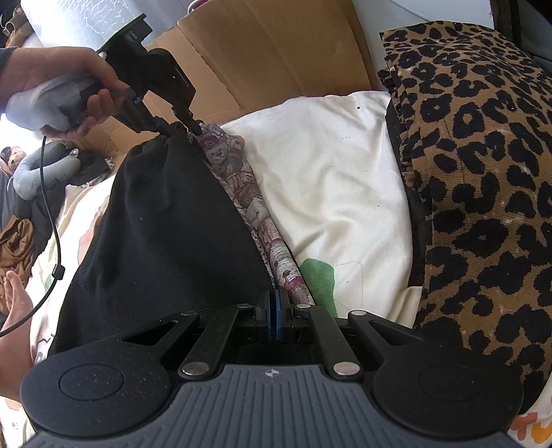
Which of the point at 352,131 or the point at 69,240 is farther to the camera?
the point at 69,240

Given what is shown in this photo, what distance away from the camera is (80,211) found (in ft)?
1.607

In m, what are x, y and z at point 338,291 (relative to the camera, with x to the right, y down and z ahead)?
(0.042, 0.038, 0.157)

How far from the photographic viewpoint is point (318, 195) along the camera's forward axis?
0.715 ft

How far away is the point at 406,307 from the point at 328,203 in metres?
0.106

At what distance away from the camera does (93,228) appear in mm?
390

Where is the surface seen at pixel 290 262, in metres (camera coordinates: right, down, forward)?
(0.011, 0.020, 0.172)

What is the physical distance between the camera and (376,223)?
0.163 meters

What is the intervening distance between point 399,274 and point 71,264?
49.8 cm

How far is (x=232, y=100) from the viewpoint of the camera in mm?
401

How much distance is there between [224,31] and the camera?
273 mm

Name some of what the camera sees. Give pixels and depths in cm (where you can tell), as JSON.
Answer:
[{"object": "leopard-print fabric", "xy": [483, 172], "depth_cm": 9.2}, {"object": "cable", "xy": [58, 272]}, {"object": "bear-print cloth", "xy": [248, 200], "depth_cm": 23.0}]

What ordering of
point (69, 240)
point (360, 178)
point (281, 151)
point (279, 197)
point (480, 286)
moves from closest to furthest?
1. point (480, 286)
2. point (360, 178)
3. point (279, 197)
4. point (281, 151)
5. point (69, 240)

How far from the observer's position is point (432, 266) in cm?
12.0

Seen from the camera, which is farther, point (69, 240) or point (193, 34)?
point (69, 240)

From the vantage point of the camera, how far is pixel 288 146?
0.274m

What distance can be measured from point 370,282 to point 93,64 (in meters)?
0.328

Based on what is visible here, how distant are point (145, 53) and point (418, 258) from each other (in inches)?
13.58
